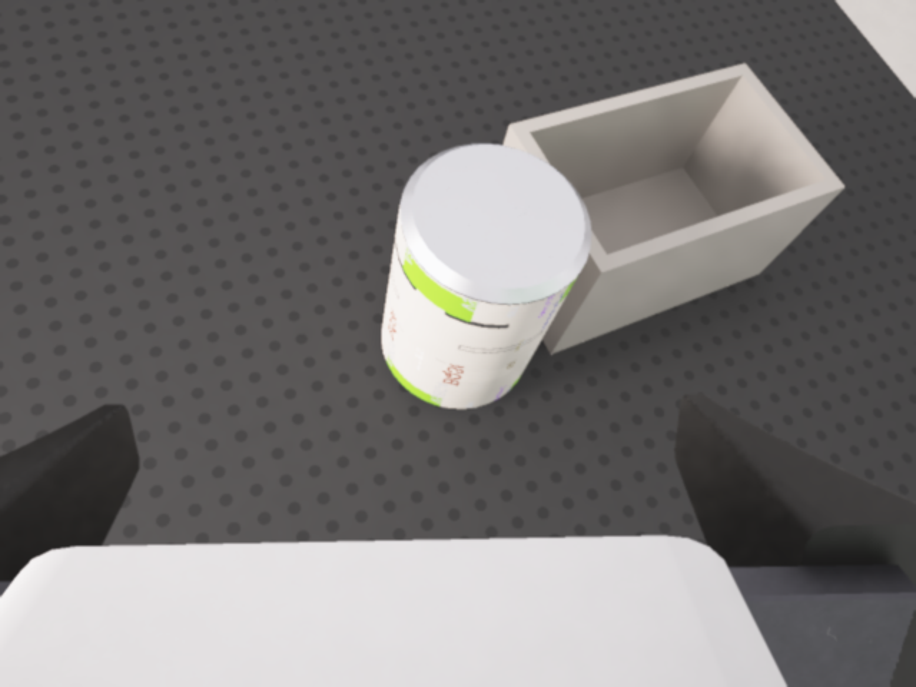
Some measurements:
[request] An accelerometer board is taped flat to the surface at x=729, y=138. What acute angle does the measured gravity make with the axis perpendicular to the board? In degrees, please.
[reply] 90
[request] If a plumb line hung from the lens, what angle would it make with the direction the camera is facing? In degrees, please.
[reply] 28
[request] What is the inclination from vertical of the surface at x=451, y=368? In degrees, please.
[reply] 0
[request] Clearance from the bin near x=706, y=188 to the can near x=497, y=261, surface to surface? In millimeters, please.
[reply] 7
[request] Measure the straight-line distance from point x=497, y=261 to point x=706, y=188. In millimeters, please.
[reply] 221
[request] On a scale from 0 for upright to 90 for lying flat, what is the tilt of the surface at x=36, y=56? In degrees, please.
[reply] 90
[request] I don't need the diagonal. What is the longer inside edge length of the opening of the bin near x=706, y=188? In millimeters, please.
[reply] 129
